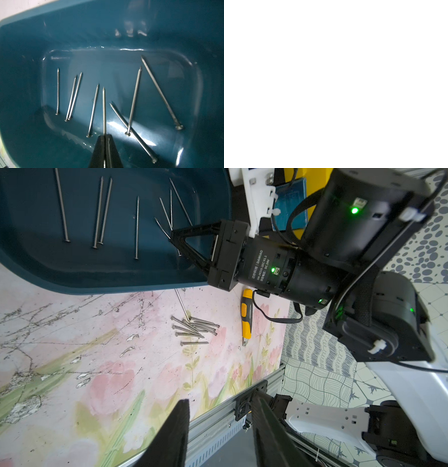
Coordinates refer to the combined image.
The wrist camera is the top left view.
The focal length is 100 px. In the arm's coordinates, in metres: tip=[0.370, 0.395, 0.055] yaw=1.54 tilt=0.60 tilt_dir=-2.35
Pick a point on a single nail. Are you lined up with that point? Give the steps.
Single nail: at (104, 108)
Where the gripper would land if lowered straight down: (115, 125)
Error right in the image ≈ -0.016 m
Error up in the image ≈ 0.020 m
Image right, in the arm's axes = (cos(yaw), sin(yaw)) = (cos(1.54), sin(1.54)) = (0.031, 1.000)
Image up, in the arm's axes = (-sin(yaw), cos(yaw)) = (-1.000, 0.031)
Move = error right × image right + error up × image up = -0.016 × (0.031, 1.000) + 0.020 × (-1.000, 0.031) = (-0.020, -0.015) m
Goal = tip + move = (0.370, 0.395) + (-0.020, -0.015) = (0.350, 0.380) m
Distance to move = √((-0.020)² + (-0.015)²) = 0.025 m
Lined up (within 0.02 m)? 0.025 ≥ 0.02, so no
